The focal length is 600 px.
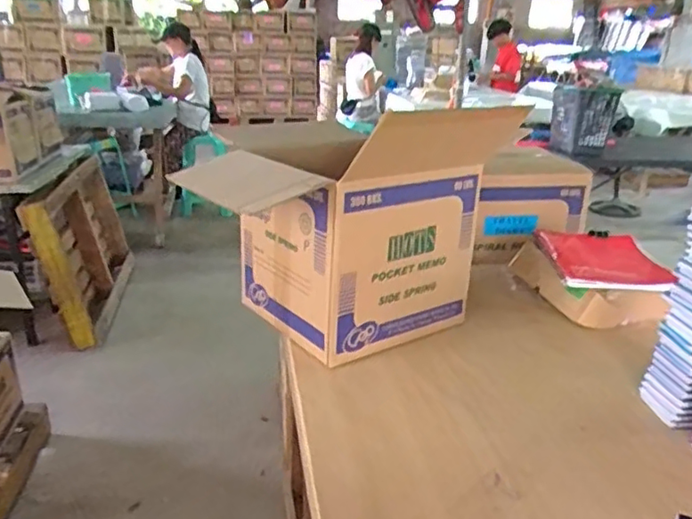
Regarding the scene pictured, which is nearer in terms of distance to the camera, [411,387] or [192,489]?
[411,387]

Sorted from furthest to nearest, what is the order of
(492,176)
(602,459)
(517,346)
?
(492,176) → (517,346) → (602,459)

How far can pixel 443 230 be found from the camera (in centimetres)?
102.3

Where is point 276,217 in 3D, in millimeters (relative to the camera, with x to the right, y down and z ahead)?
(-115, -69, 998)

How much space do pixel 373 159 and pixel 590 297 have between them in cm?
55.8

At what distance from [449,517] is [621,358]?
544 mm

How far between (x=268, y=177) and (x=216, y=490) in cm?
152.3

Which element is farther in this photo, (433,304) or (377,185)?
(433,304)

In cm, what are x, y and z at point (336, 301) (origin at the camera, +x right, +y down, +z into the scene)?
(-1.5, 6.4, 92.0)

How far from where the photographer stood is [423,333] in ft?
3.448

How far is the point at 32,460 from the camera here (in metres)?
2.265

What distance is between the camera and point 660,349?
0.880 m

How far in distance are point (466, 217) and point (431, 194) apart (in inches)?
4.39

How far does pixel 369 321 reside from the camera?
3.183ft

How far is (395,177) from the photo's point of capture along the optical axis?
35.49 inches

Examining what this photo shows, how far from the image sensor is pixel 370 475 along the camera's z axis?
0.696 m

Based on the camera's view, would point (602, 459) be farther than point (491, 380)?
No

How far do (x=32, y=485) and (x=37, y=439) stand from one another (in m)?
0.251

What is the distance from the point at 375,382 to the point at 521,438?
0.218 m

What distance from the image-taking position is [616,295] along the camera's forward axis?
1.134m

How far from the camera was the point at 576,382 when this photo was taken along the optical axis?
94.4 centimetres

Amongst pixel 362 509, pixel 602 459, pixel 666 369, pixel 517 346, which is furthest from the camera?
pixel 517 346

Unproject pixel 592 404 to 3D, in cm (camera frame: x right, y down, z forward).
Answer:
(36.0, 21.2, 88.5)
